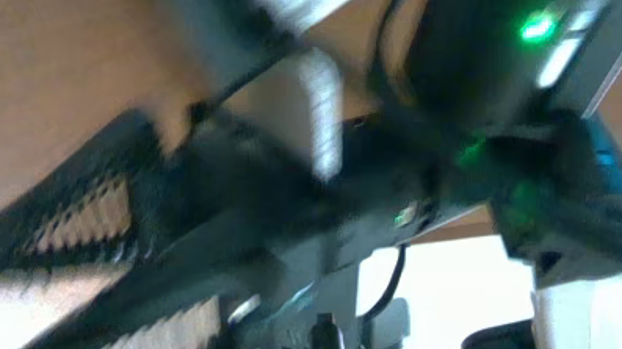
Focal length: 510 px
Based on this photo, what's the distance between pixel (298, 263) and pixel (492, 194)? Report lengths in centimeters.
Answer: Between pixel (298, 263) and pixel (492, 194), the distance is 11.1cm.
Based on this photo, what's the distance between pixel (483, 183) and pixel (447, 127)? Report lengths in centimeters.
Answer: Between pixel (483, 183) and pixel (447, 127), the distance is 3.3cm.
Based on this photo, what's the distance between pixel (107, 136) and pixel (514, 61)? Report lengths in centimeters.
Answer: Between pixel (107, 136) and pixel (514, 61), the distance is 14.4cm.
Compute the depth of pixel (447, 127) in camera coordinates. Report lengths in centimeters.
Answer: The distance from the camera to pixel (447, 127) is 19.4cm.
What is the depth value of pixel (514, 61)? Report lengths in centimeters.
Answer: Along the camera's viewing axis, pixel (514, 61) is 17.0cm out.
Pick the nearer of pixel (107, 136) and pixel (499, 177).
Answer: Between pixel (107, 136) and pixel (499, 177), the one that comes first in depth is pixel (107, 136).
